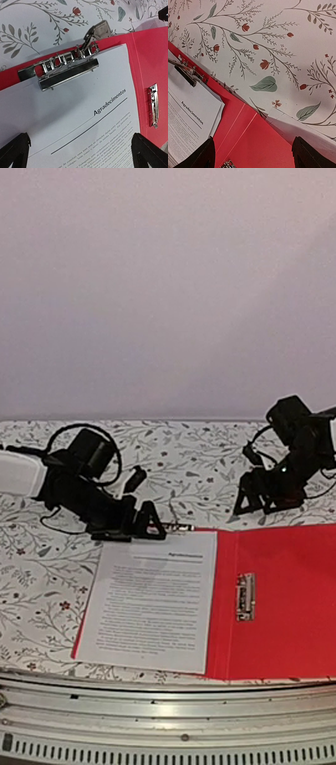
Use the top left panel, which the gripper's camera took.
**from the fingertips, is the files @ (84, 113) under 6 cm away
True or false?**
true

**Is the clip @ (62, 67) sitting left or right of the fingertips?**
left

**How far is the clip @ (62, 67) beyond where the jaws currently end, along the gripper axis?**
5.3 cm

